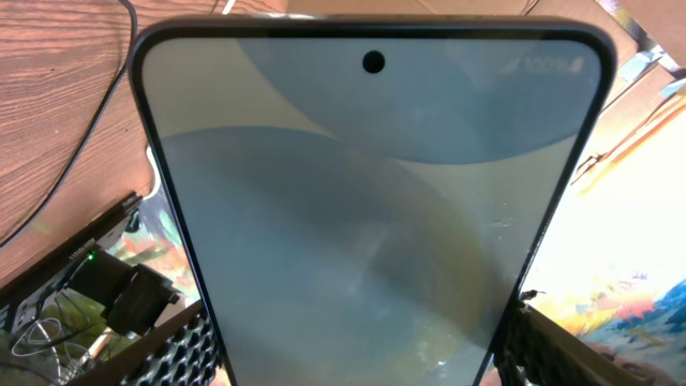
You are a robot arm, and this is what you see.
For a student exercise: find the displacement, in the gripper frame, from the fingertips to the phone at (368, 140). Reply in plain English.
0.5 centimetres to the right, 5.3 centimetres up and 1.0 centimetres back to reach the phone at (368, 140).

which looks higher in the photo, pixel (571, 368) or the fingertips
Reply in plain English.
In the photo, the fingertips appear higher than pixel (571, 368).

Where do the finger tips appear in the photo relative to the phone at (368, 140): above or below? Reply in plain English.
In the photo, the finger tips are below the phone at (368, 140).

